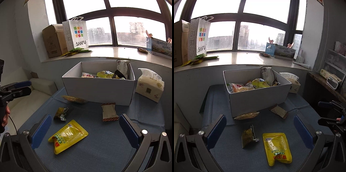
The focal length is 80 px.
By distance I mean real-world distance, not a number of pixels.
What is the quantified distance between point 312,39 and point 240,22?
33.46 inches

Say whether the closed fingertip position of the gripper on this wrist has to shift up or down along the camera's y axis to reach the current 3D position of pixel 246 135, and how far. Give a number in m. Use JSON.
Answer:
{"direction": "down", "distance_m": 0.109}

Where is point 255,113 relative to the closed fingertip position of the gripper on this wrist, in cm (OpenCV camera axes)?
(-1.7, 4.7, 13.2)

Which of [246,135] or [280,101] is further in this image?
[280,101]

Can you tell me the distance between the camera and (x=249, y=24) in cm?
80.5

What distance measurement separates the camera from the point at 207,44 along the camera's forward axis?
74.1 centimetres

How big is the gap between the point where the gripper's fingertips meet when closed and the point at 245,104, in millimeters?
177

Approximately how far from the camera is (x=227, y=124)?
0.265 meters

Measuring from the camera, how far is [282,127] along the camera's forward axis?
29.1cm

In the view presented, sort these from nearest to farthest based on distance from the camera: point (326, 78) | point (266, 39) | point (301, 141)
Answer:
point (301, 141), point (326, 78), point (266, 39)

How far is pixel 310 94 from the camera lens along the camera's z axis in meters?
0.978

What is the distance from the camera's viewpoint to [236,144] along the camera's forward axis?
0.672 ft

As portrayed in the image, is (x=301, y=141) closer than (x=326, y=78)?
Yes

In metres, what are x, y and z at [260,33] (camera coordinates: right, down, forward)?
(0.006, -0.694, 0.913)

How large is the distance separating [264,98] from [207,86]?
390 millimetres

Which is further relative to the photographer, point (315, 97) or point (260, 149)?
point (315, 97)

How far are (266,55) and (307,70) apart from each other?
44.5 cm

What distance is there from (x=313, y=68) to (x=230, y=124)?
89.8 cm

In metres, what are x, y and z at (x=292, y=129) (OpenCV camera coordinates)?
(0.134, 0.178, 0.285)

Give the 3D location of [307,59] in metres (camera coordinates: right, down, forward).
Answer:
(0.537, -0.316, 0.778)

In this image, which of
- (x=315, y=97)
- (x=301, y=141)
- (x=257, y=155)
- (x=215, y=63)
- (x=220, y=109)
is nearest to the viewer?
(x=257, y=155)

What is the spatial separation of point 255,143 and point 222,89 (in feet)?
1.166

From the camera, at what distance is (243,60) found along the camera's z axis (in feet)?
1.881

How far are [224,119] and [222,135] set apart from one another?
0.633 feet

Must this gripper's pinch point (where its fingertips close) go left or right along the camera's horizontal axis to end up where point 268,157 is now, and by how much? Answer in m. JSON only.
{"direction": "right", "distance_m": 0.024}

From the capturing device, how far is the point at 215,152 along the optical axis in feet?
0.524

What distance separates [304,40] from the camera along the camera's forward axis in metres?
0.761
